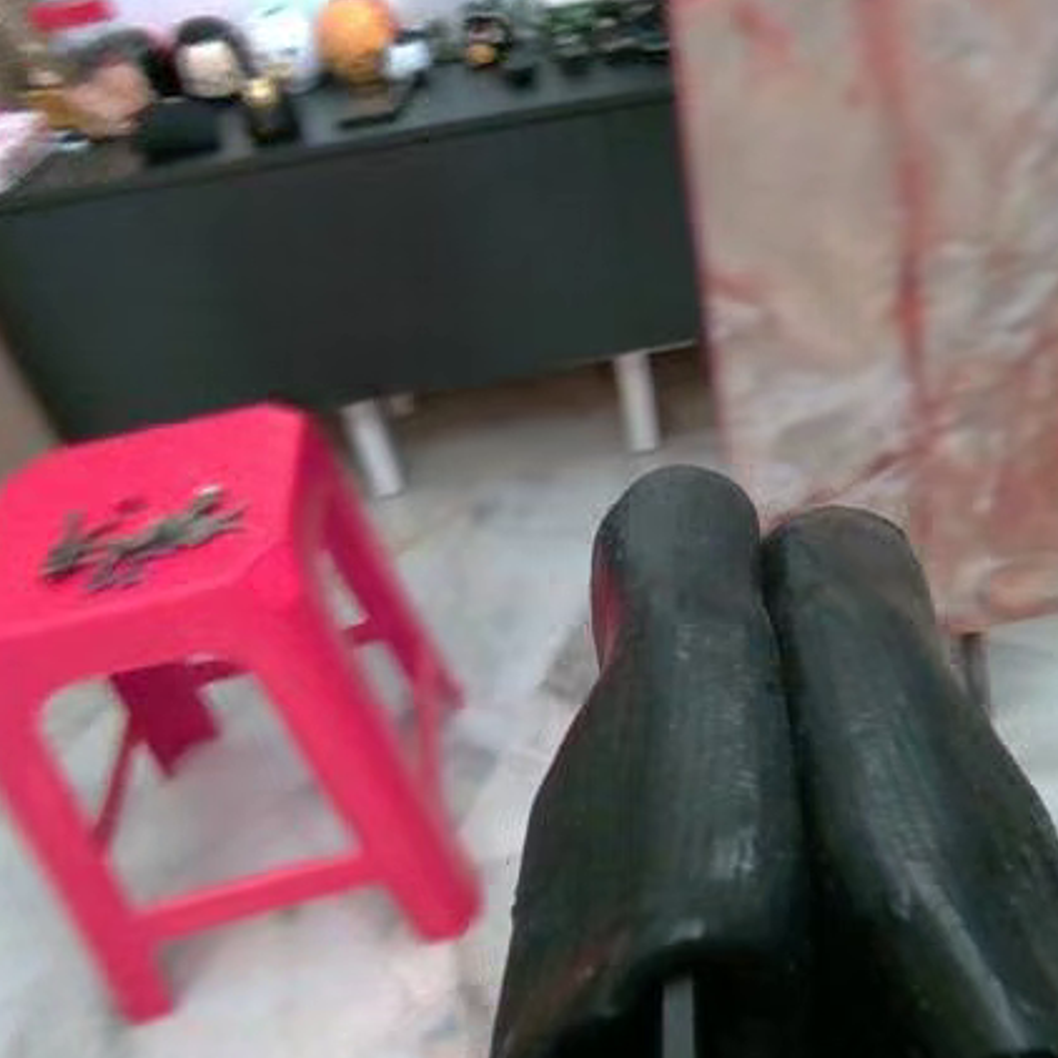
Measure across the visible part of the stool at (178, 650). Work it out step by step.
Real span ≈ 44.6 cm
Edges: (69, 446), (311, 897)
Span in the image = √((311 − 69)² + (897 − 446)²) = 512 px
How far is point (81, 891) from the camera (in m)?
0.808
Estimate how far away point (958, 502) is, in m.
0.770
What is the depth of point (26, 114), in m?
1.200
